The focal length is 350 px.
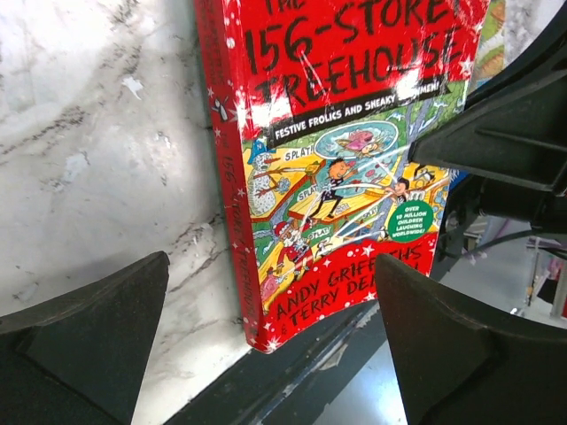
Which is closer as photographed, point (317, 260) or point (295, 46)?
point (295, 46)

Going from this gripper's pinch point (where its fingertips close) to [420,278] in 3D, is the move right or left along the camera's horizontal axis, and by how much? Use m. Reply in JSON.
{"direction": "right", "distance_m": 0.050}

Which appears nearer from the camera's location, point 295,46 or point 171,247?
point 295,46

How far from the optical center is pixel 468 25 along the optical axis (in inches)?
6.79

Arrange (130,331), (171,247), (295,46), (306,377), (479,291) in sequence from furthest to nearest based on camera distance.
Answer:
(479,291) → (306,377) → (171,247) → (295,46) → (130,331)

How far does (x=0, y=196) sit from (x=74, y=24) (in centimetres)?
6.9

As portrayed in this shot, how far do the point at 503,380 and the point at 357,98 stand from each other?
14.2 cm

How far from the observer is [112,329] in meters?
0.100

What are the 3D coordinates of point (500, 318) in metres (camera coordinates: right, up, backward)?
(0.049, -0.023, -0.078)

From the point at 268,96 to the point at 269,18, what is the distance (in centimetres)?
3.1

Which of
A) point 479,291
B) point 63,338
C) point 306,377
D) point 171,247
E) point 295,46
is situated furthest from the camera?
point 479,291

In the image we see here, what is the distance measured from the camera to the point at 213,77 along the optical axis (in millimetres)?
152

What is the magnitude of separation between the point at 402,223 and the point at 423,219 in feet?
0.052

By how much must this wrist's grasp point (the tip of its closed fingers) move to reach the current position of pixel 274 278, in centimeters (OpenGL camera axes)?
(0.0, -1.6, -4.5)

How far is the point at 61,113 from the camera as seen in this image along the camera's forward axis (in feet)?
0.434

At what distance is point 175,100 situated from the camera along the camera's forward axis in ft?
0.525

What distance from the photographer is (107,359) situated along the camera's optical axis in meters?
0.098

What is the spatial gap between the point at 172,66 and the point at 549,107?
0.193m

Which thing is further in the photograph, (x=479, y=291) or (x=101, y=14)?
(x=479, y=291)

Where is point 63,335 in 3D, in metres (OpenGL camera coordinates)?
(-0.051, -0.027, -0.079)

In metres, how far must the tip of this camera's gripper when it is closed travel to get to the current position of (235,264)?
0.051

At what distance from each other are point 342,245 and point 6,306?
0.164 m

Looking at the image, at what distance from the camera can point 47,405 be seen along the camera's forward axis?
74 mm

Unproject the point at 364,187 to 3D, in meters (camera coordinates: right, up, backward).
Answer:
(0.045, 0.017, -0.200)

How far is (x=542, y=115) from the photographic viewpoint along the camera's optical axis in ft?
0.606

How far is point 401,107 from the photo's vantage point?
18.3 cm

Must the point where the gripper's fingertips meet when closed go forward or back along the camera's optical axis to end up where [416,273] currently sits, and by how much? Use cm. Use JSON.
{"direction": "back", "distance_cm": 3.2}
